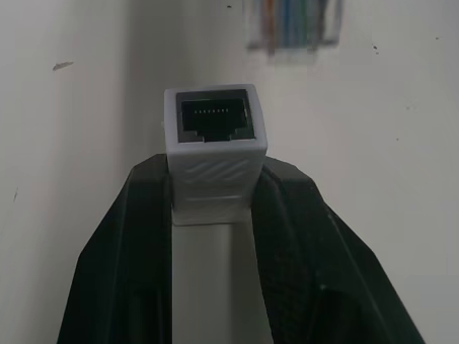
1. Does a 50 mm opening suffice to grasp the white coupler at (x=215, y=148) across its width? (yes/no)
yes
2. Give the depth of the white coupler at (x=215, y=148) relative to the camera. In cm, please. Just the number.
7.9
